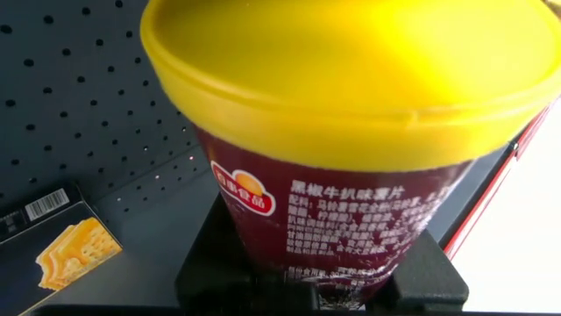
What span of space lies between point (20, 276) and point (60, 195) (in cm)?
8.0

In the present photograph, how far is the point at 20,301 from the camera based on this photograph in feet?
0.92

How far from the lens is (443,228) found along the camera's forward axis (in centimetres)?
38.1

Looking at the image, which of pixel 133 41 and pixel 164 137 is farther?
pixel 164 137

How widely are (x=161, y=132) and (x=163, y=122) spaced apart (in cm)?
1.4

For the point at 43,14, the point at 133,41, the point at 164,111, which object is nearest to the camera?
the point at 43,14

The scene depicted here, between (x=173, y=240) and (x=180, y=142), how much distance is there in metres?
0.12

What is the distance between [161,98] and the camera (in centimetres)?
31.0

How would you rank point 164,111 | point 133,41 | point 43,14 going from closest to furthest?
point 43,14, point 133,41, point 164,111

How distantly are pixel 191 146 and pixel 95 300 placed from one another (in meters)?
0.20

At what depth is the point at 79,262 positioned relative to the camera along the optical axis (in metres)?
0.31

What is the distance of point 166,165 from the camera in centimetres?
36.6

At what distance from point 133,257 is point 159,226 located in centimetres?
4.6

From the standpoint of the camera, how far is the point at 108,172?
0.32 metres

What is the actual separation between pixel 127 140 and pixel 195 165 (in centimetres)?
10.8

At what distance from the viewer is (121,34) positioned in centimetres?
24.4

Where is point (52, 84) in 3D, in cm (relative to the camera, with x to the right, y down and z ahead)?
(-17.9, -6.2, 23.1)

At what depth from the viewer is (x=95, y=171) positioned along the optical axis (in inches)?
11.99

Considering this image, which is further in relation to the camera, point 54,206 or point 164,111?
point 164,111

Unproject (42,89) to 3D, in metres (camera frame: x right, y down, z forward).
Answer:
(-0.185, -0.057, 0.229)

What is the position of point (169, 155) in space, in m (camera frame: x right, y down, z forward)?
(-0.134, -0.008, 0.362)

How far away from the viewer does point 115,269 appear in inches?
12.83

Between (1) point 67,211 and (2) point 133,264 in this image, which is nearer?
(1) point 67,211
